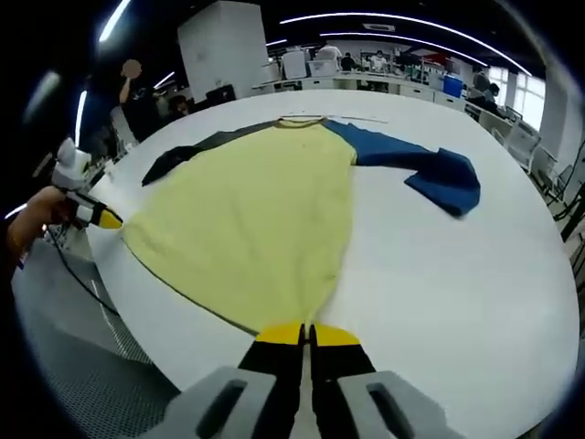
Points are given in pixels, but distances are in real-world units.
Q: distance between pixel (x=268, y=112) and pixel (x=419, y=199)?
57.9 centimeters
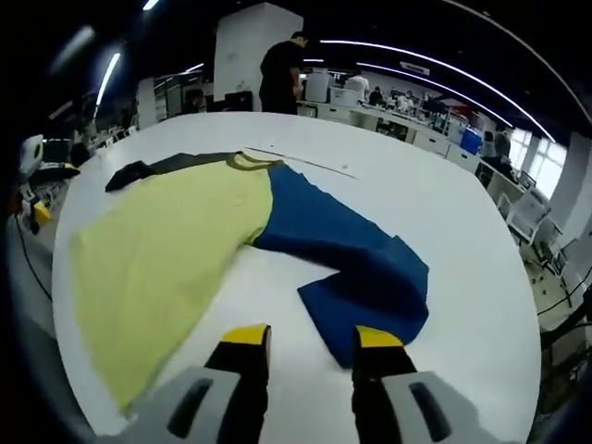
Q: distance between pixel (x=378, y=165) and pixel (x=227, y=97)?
270.1 centimeters
